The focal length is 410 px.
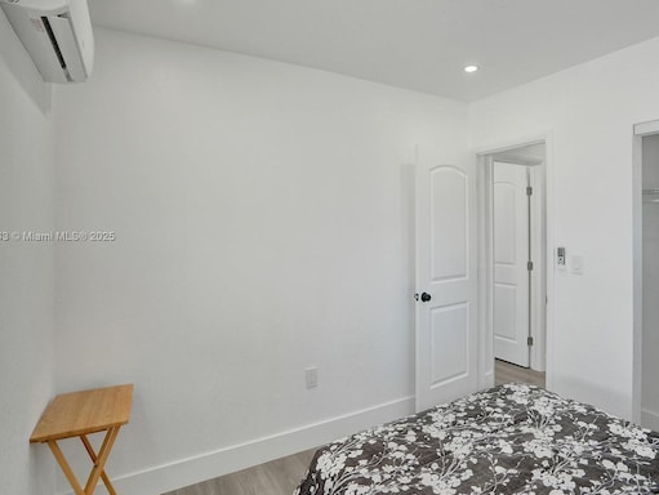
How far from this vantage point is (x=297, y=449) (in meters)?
2.78

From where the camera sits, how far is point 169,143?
7.87ft

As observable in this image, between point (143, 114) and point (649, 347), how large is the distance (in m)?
3.59

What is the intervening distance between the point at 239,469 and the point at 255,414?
321 mm

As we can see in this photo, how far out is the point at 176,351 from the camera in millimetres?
2441

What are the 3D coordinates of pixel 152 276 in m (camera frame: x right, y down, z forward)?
(-0.97, 0.16, 2.38)

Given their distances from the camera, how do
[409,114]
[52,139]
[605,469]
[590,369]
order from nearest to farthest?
[605,469] < [52,139] < [590,369] < [409,114]

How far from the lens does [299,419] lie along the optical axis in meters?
2.80

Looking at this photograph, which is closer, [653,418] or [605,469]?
[605,469]

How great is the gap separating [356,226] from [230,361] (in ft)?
4.02

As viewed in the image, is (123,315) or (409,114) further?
(409,114)

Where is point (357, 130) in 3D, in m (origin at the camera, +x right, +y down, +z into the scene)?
(0.21, -0.85, 2.97)

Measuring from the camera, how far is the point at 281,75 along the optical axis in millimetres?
2684

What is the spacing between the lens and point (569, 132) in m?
2.67

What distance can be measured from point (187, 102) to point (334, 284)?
1.46 m

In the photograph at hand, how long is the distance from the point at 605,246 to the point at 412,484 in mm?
1970

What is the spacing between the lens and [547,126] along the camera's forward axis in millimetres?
2810

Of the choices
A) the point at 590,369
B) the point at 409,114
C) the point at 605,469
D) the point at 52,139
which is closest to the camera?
the point at 605,469

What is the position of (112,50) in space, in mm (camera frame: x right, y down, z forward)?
(-1133, -1038, 2258)

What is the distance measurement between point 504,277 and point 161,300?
339 centimetres

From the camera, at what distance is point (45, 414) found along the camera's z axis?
195cm

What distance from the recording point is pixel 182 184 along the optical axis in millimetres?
2433
